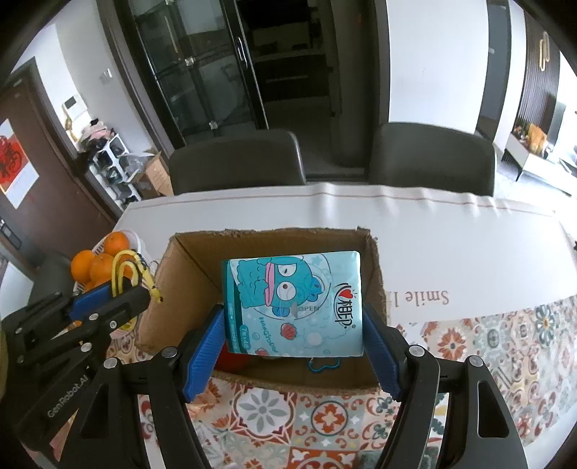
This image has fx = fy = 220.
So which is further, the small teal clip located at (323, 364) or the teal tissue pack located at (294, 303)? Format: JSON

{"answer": "small teal clip"}

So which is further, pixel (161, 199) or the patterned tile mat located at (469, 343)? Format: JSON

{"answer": "pixel (161, 199)"}

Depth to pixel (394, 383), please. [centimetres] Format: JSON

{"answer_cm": 6}

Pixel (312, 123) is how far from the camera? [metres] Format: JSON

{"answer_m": 2.10}

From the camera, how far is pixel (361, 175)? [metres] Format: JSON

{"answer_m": 1.52}

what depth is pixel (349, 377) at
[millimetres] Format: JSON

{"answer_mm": 254}

